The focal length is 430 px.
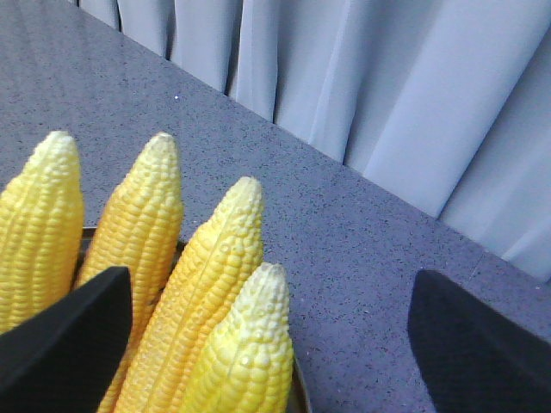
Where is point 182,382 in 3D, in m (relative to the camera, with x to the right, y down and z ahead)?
(-0.046, 0.094, 0.213)

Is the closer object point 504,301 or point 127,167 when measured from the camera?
point 504,301

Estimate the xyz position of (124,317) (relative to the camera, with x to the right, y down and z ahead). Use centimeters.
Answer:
(-3.8, 3.2, 10.9)

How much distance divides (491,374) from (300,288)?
0.340 metres

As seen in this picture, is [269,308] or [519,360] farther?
[269,308]

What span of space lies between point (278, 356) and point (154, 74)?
22.42 inches

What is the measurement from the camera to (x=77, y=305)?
92 millimetres

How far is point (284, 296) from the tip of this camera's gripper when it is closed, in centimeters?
6.0

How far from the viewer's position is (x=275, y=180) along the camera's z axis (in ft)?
1.706

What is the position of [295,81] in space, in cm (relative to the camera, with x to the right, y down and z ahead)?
(2.7, -14.6, 55.3)

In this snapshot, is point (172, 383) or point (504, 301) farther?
point (504, 301)

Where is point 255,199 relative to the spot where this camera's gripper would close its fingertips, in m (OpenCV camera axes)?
(-0.010, -0.027, 0.096)

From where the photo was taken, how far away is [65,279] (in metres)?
0.223

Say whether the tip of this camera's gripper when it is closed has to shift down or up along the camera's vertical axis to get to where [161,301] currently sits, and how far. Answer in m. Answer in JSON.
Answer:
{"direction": "down", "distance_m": 0.026}

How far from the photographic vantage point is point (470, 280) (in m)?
0.448

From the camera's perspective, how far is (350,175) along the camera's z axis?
1.780ft

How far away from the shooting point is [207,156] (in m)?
0.536

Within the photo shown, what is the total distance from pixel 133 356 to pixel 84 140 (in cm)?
37.0

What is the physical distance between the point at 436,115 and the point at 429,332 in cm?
36.3

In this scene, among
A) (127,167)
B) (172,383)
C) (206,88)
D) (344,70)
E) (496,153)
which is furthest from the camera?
(206,88)

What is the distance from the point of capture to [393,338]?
391 mm

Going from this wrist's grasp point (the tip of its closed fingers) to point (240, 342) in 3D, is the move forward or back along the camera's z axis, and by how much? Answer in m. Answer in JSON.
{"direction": "forward", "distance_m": 0.054}

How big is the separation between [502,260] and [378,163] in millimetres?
172

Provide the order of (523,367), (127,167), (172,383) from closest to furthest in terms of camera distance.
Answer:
(523,367)
(172,383)
(127,167)

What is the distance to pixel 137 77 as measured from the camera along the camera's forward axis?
64.1 cm

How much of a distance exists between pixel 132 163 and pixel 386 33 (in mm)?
319

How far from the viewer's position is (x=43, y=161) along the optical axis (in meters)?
0.200
